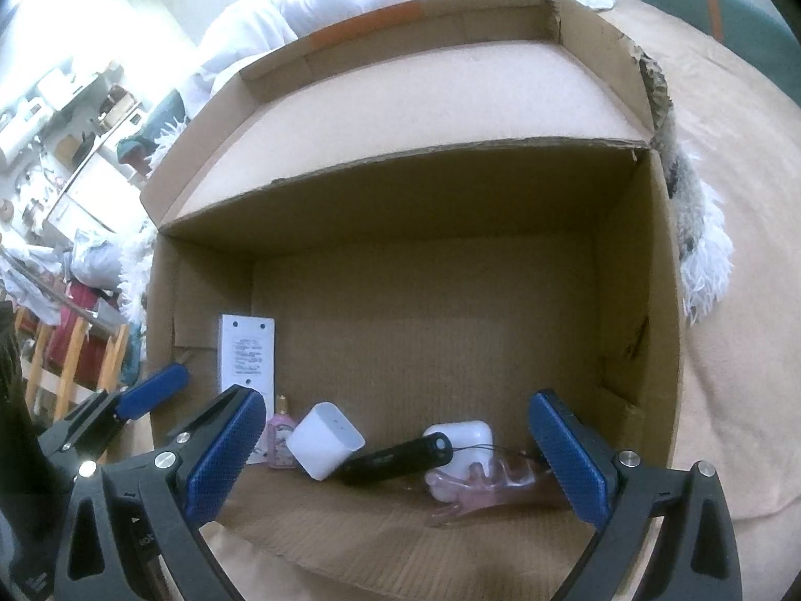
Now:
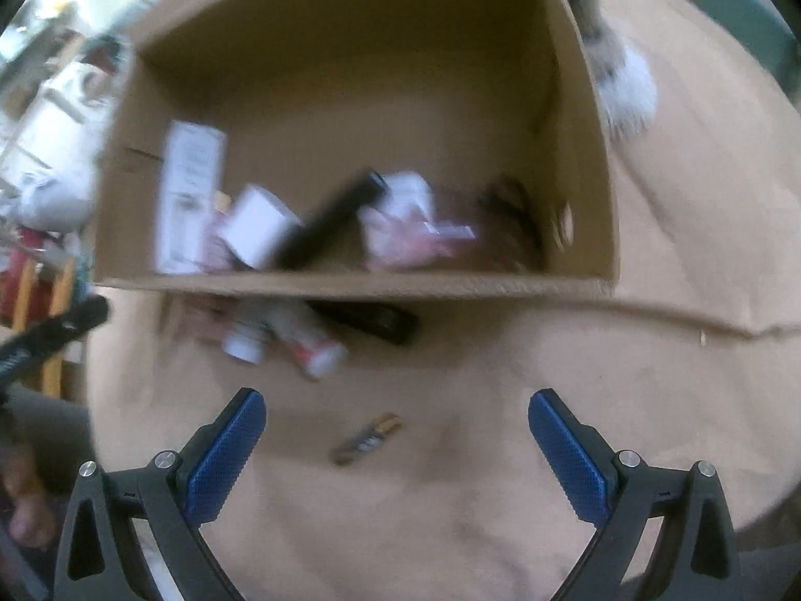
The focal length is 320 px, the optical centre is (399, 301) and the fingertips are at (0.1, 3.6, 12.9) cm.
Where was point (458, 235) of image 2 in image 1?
[515, 488]
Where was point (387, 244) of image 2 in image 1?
[447, 497]
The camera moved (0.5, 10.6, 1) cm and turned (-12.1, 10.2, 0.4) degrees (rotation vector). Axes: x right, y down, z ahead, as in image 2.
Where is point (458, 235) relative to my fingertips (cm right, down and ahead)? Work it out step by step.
Match in image 1: (515, 488)
Lens distortion: too large to triangulate
Depth by eye ≈ 16.7 cm
Right of the camera = (x - centre x) × depth / focal length = (458 - 399) × 16.7 / 320 = 3.1 cm
Down from the camera = (y - centre y) × depth / focal length = (235 - 301) × 16.7 / 320 = -3.4 cm
Offset = (right, down, depth) - fingertips = (3.1, -3.4, 16.7) - (0.1, 3.6, 12.9) = (3.0, -7.0, 3.8) cm
Would closing now pinch that exact spot? no
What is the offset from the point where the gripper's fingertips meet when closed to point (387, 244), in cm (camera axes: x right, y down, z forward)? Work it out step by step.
Match in image 1: (447, 497)
Lens distortion: too large to triangulate
Depth by eye ≈ 17.2 cm
Right of the camera = (x - centre x) × depth / focal length = (387 - 399) × 17.2 / 320 = -0.6 cm
Down from the camera = (y - centre y) × depth / focal length = (244 - 301) × 17.2 / 320 = -3.1 cm
Offset = (right, down, depth) - fingertips = (-0.6, -3.1, 17.2) - (0.1, 3.6, 12.9) = (-0.7, -6.7, 4.3) cm
Would closing now pinch that exact spot? no
